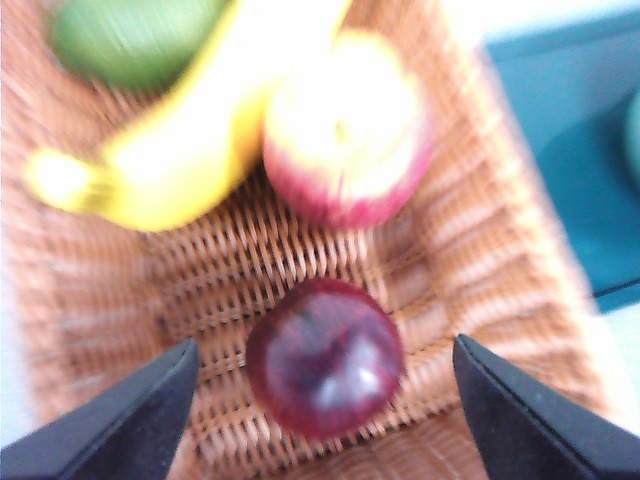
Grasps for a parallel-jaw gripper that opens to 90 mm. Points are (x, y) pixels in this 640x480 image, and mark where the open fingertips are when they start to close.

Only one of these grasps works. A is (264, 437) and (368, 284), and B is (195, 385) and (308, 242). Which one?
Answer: A

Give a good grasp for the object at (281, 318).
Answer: [[319, 466], [324, 260]]

